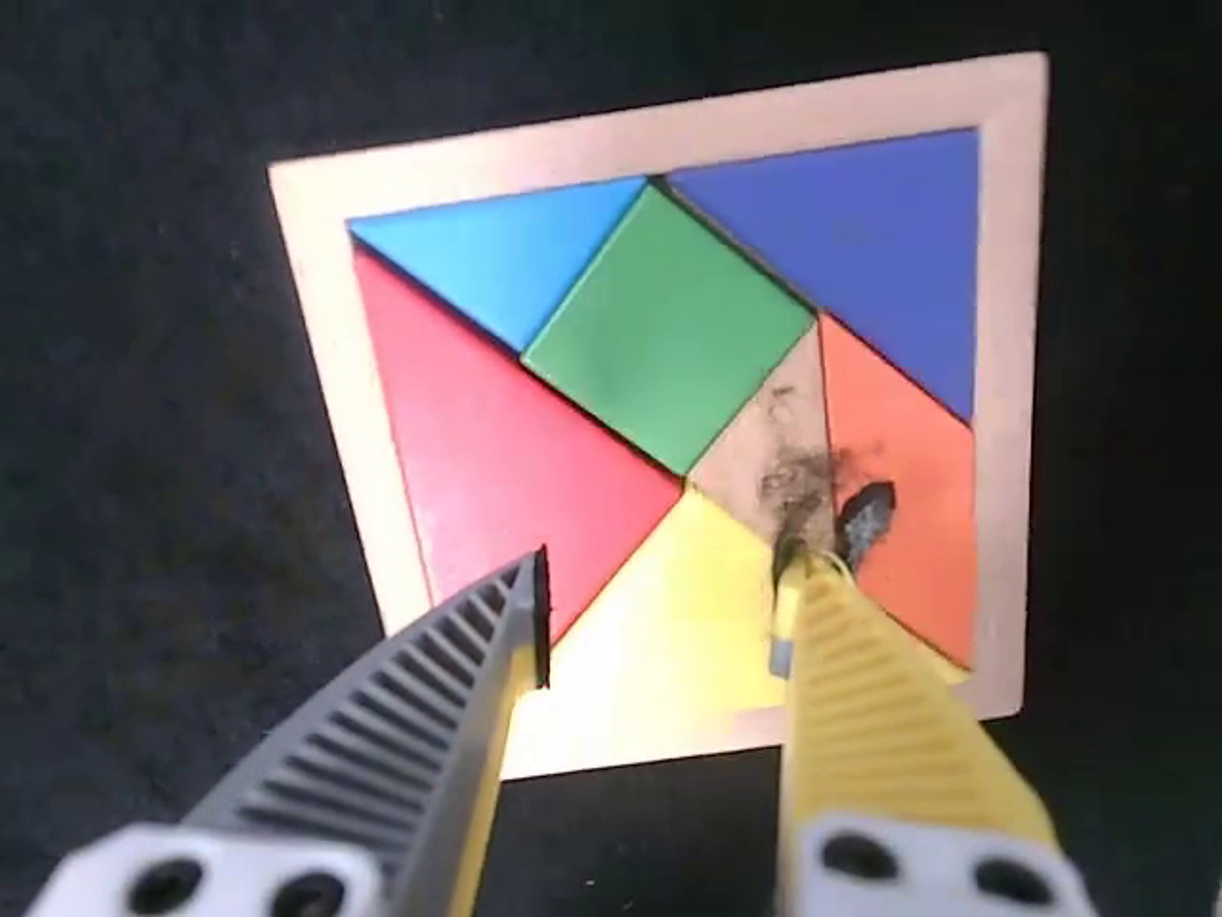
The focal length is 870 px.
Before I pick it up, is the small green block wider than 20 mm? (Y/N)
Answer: Y
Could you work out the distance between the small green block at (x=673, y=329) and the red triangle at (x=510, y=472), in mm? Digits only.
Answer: 39
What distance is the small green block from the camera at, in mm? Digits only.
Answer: 146
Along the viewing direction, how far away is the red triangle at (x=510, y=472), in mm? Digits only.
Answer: 156
